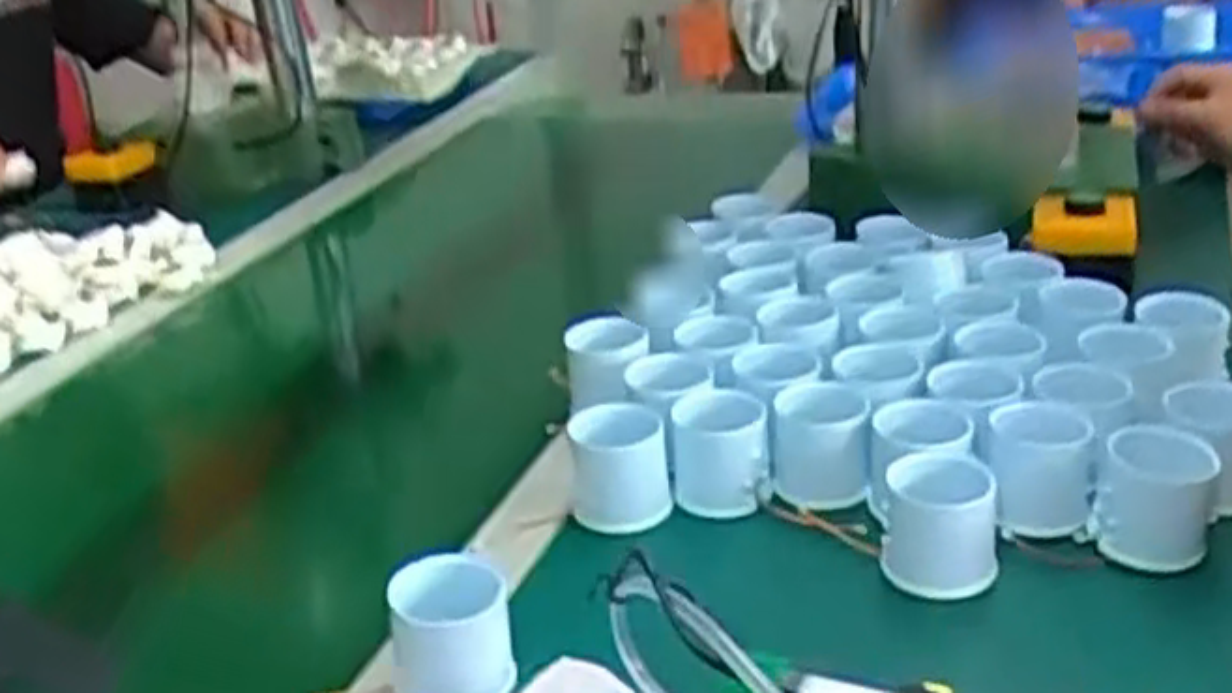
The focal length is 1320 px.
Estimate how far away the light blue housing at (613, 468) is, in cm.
72.8
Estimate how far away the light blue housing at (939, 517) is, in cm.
64.3
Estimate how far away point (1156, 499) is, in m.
0.62
